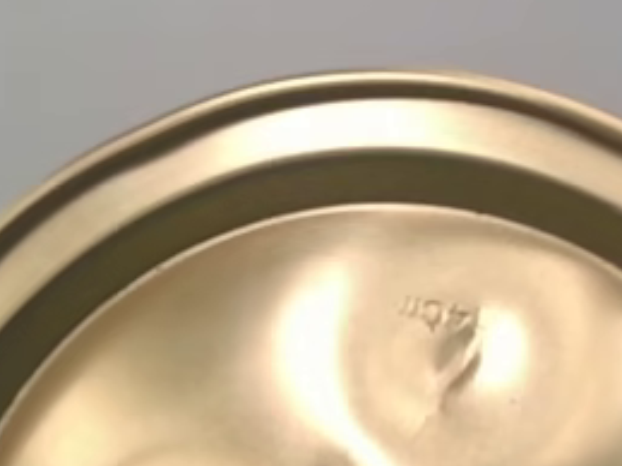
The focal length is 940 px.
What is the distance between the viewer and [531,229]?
140 mm

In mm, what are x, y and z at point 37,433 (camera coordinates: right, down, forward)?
(-42, 31, 150)

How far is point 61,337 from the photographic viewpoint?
0.495 ft

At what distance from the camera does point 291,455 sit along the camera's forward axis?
0.448 feet

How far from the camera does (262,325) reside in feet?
0.472

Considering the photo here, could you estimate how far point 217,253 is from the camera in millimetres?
149

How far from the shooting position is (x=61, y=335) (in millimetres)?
151

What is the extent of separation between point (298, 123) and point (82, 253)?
3.8cm

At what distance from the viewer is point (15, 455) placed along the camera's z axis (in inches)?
5.91

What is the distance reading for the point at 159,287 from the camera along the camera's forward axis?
0.150 m

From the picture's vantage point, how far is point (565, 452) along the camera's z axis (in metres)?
0.129

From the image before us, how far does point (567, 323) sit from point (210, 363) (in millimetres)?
54

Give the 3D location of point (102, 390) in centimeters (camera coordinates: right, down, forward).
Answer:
(-3.2, 2.5, 14.9)

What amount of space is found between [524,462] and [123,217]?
0.229 feet

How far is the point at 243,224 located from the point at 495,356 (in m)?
0.044

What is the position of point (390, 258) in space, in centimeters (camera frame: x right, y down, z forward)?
(1.2, 0.4, 14.3)
